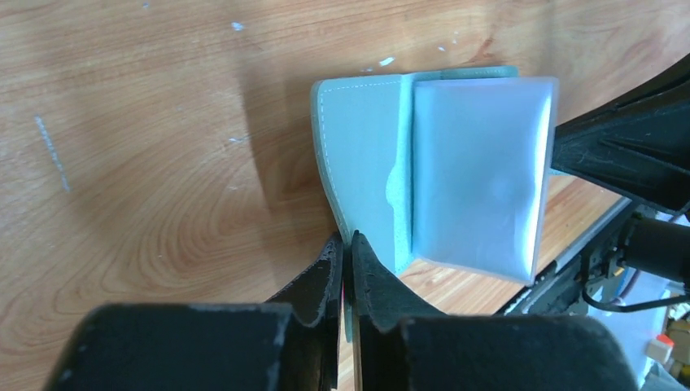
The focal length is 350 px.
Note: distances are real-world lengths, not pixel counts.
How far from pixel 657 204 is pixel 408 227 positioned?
0.441 feet

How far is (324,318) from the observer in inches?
2.67

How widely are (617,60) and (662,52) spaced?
0.116 m

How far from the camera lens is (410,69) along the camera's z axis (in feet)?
0.570

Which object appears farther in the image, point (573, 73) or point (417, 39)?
point (573, 73)

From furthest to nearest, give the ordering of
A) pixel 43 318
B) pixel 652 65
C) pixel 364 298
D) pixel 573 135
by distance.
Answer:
pixel 652 65 > pixel 573 135 > pixel 43 318 > pixel 364 298

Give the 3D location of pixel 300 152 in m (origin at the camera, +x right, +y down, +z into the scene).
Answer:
(-0.022, -0.020, 0.150)

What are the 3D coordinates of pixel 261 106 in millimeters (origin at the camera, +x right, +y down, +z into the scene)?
(-35, -36, 136)

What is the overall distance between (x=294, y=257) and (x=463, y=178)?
87mm

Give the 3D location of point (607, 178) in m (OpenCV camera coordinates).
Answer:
(0.145, -0.011, 0.198)

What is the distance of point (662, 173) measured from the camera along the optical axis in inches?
7.30

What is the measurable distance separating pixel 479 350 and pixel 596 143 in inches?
8.05

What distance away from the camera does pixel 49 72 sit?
0.098 m

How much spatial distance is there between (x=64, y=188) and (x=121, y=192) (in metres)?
0.015

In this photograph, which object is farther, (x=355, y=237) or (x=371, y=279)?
(x=355, y=237)

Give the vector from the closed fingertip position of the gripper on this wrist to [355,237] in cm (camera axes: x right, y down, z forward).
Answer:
(0.3, -0.3, -1.4)

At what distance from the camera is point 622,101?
186mm

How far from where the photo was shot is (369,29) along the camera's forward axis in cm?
15.5

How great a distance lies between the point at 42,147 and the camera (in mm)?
101

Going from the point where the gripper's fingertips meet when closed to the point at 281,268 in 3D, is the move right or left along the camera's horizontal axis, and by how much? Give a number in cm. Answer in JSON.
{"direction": "left", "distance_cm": 3.0}

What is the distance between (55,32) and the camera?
0.097m

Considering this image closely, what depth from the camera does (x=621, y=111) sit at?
18.2 centimetres

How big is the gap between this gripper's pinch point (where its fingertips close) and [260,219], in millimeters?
37

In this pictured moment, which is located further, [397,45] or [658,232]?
[658,232]

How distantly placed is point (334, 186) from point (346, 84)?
0.134ft

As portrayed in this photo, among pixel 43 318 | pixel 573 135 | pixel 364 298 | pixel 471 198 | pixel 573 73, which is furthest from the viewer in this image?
pixel 573 73

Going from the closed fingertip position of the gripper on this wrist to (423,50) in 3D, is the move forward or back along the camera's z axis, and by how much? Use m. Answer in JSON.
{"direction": "forward", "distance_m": 0.027}
